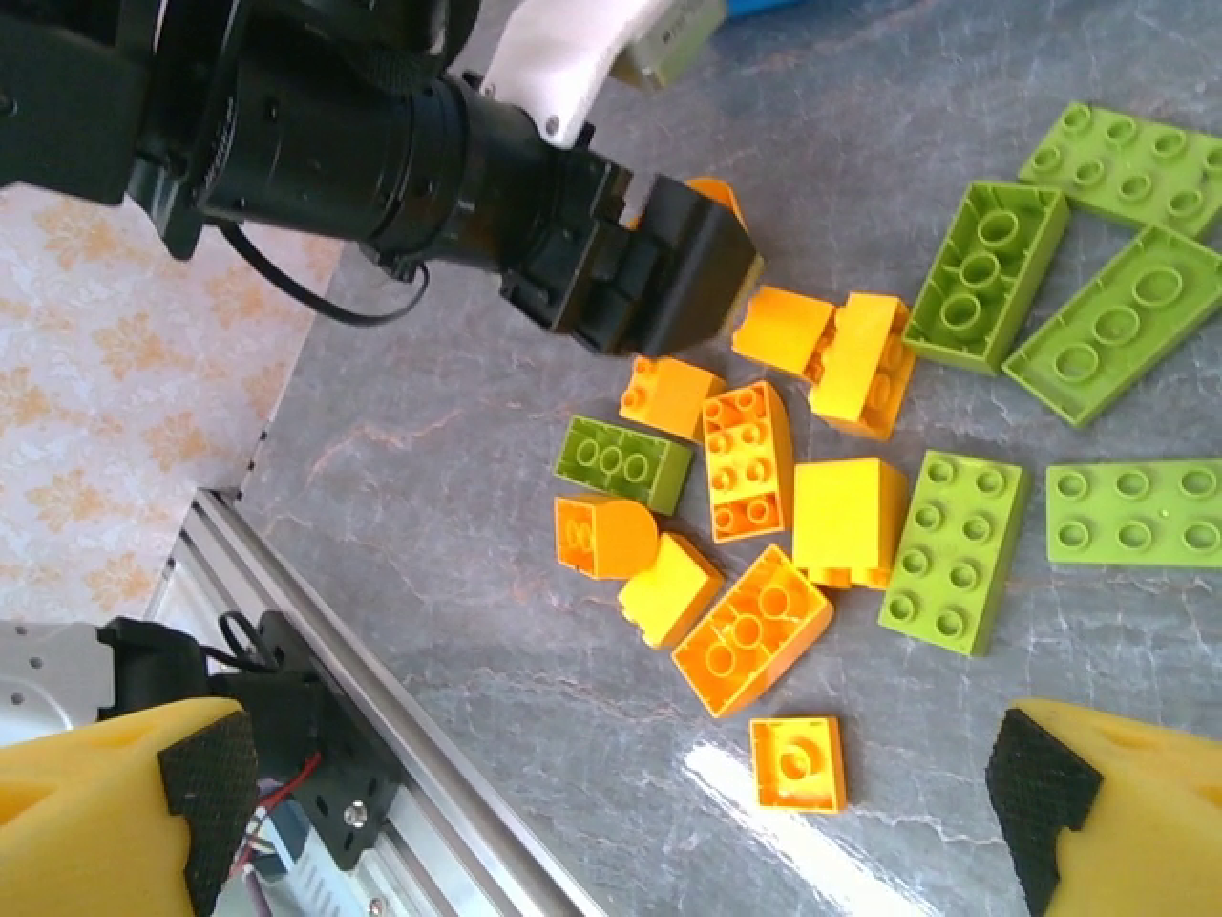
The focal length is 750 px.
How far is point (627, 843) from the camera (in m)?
0.32
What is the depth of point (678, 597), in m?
0.32
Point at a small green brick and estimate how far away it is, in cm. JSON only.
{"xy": [604, 457], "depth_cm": 35.5}
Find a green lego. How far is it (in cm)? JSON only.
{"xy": [995, 256], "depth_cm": 26.4}
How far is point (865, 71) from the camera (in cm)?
33.9
